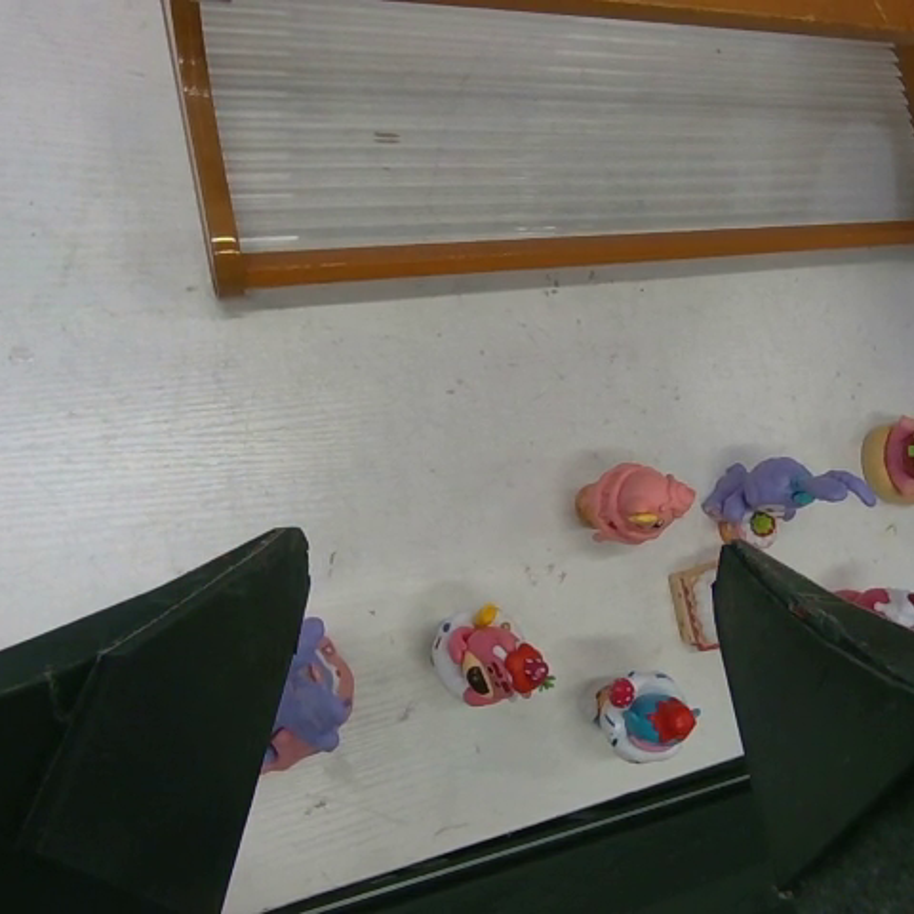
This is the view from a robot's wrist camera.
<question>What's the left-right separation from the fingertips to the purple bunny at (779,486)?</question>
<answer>right: 0.128 meters</answer>
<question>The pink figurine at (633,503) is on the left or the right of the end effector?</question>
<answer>right</answer>
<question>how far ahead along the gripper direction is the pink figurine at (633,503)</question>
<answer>about 0.115 meters</answer>
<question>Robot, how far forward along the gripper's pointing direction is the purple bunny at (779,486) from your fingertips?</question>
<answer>about 0.152 meters</answer>
